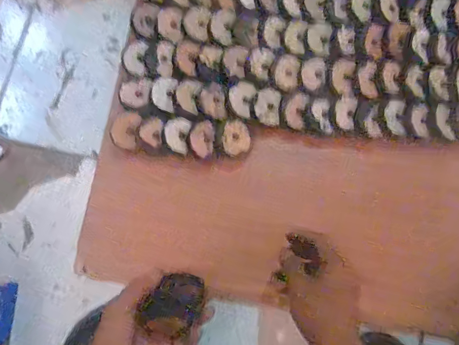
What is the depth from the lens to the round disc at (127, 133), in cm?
50.9
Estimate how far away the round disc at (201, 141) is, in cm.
50.6
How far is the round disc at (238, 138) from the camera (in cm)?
51.1
